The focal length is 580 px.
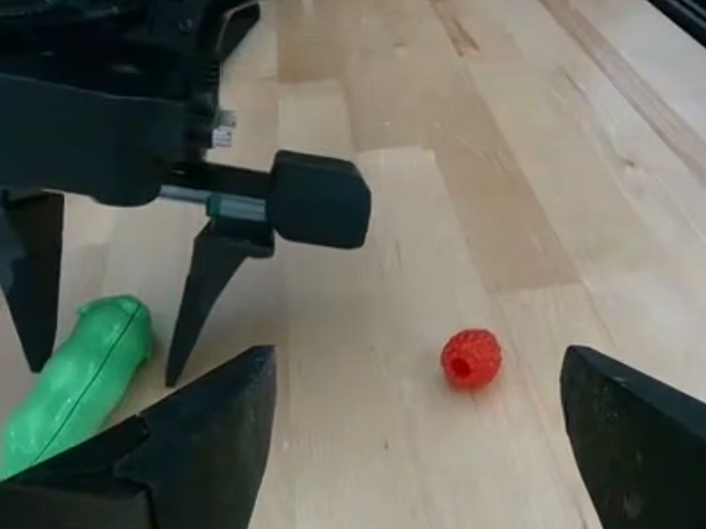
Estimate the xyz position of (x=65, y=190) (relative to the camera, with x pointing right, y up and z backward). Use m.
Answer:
(-0.081, 0.021, -0.165)

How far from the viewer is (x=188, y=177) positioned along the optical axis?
0.226 metres

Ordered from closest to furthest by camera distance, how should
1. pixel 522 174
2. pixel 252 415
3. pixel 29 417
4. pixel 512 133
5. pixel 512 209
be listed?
pixel 252 415, pixel 29 417, pixel 512 209, pixel 522 174, pixel 512 133

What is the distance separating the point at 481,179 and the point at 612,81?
15.4cm

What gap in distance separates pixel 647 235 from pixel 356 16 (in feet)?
1.097

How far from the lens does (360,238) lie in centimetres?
22.3

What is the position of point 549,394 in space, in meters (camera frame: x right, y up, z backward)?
(0.080, -0.053, -0.231)

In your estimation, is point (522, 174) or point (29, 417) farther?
point (522, 174)

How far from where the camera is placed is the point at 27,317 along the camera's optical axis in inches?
9.06

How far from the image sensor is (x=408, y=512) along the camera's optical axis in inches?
7.94

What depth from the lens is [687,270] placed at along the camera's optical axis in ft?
0.897

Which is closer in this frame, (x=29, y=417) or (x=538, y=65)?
(x=29, y=417)

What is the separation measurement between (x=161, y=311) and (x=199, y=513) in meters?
0.219

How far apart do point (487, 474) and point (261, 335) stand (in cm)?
11.5

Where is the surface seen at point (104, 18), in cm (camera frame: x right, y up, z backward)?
(-8.1, 8.0, -19.1)

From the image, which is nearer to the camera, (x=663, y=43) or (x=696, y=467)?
(x=696, y=467)

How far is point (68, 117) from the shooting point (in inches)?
6.07

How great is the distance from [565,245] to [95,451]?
0.870 feet

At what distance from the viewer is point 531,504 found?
0.200 metres

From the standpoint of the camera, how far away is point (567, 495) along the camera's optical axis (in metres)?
0.201

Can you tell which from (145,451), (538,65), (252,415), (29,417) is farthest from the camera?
(538,65)

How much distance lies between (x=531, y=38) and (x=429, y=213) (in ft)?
0.765

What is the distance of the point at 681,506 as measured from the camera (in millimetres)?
70
